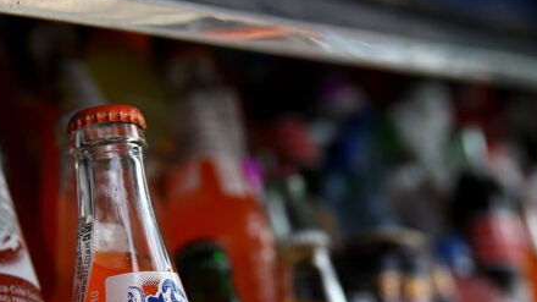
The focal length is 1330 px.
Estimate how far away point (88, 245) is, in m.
0.506
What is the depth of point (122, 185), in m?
0.510
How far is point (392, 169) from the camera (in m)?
1.032
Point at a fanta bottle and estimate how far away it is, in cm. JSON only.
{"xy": [225, 206], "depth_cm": 71.7}
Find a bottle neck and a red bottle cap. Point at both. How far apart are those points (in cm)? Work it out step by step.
Bottle neck: at (116, 197), depth ≈ 50.9 cm
Red bottle cap: at (106, 116), depth ≈ 49.9 cm
Difference across the image ≈ 3.0 cm
Depth difference = 50.9 − 49.9 = 1.0 cm
Distance = √(difference across the image² + depth difference²) = √(3.0² + 1.0²) = 3.2 cm
